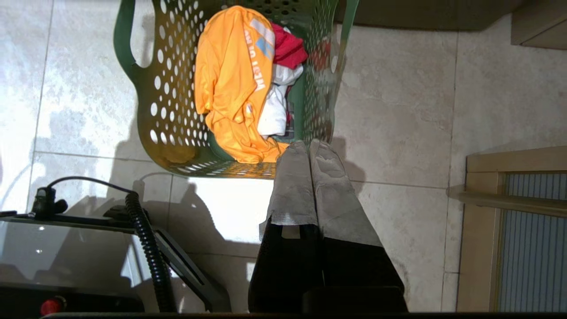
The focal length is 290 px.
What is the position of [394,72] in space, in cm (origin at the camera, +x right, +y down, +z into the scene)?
(25.8, -19.7, 66.8)

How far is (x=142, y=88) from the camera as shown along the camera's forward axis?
1.210ft

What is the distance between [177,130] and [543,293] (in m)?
0.655

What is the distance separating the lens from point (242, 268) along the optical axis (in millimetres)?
645

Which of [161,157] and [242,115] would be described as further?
[242,115]

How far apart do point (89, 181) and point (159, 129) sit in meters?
0.366

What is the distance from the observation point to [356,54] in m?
0.668

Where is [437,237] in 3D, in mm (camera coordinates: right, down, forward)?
(351, 183, 652)

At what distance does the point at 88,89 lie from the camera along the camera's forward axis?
25.92 inches

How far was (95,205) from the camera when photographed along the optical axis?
643mm

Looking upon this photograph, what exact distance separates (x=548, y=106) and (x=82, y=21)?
1.107 metres

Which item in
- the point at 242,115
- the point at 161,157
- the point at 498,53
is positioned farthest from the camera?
the point at 498,53

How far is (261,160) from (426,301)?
0.493 meters

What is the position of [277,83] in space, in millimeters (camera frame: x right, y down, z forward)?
(-14, -154, 601)

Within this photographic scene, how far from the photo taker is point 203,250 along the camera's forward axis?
0.643 meters

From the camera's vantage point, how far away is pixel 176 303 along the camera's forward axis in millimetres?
395

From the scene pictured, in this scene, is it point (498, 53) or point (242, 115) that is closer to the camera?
point (242, 115)

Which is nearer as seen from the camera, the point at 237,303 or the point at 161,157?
the point at 161,157

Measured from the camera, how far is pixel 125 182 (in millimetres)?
647

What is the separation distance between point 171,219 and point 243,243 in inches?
6.76

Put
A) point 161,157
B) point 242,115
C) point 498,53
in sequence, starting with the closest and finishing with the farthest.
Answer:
point 161,157, point 242,115, point 498,53

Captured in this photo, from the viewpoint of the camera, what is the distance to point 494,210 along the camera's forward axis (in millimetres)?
561

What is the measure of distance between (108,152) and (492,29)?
3.072ft
